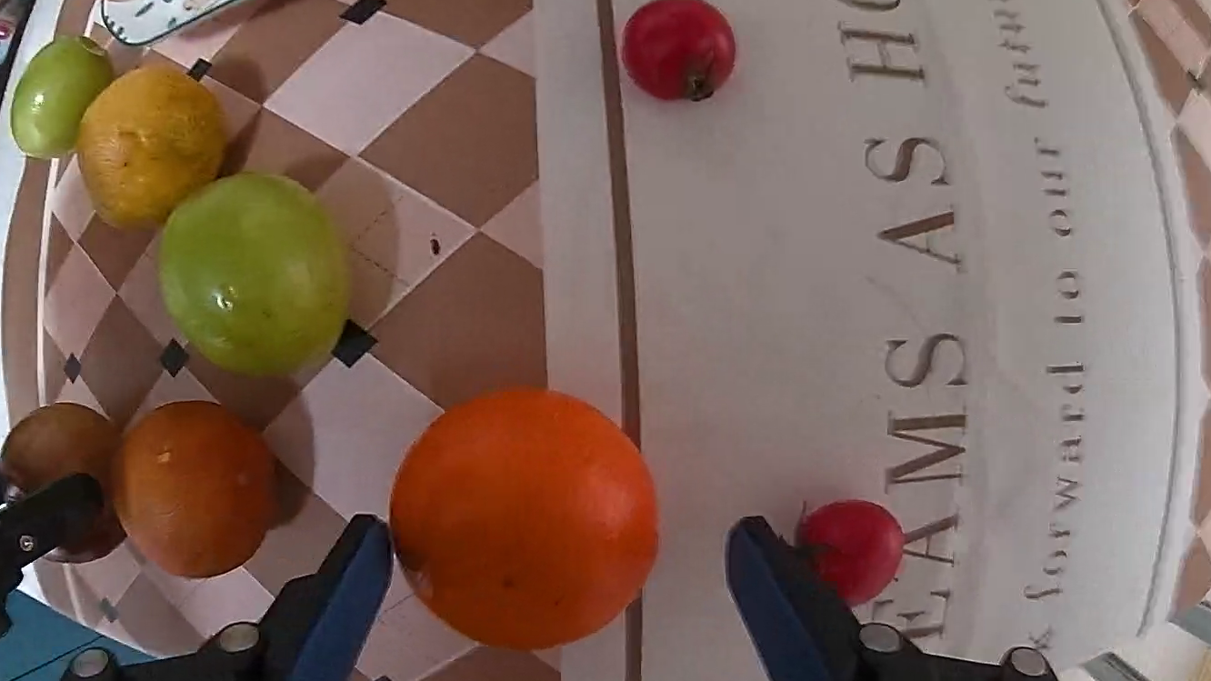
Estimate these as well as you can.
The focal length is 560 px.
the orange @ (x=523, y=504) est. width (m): 0.059
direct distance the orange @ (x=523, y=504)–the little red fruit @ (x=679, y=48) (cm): 11.5
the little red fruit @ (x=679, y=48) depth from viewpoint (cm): 12.2
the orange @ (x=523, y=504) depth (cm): 10.9
